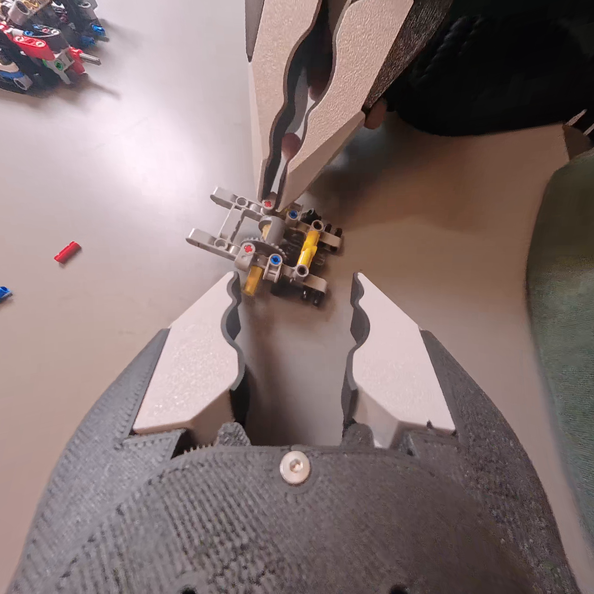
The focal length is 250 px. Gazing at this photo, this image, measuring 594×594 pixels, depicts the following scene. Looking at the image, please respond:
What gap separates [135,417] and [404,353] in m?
0.08

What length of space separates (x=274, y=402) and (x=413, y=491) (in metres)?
0.10

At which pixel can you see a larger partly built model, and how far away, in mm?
[38, 45], 178 mm

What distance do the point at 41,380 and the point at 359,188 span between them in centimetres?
23.3

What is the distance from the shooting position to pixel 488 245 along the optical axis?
0.581ft

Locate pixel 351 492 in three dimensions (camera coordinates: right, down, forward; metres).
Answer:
(0.010, 0.037, 0.047)

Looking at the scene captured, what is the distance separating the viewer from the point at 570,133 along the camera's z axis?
0.23m

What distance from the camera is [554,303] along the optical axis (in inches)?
5.92

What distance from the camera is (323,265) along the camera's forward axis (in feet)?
0.55

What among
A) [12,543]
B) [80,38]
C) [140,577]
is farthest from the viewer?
[80,38]

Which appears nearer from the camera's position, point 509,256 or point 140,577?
point 140,577

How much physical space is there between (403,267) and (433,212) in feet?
0.17

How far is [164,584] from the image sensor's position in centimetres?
3.7

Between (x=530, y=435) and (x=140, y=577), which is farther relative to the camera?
(x=530, y=435)

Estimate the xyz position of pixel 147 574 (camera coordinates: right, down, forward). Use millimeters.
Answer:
(-23, 42, 38)

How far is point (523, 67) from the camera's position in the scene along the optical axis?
0.677 ft

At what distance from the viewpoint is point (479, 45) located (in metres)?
0.21

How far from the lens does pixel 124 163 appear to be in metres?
0.18
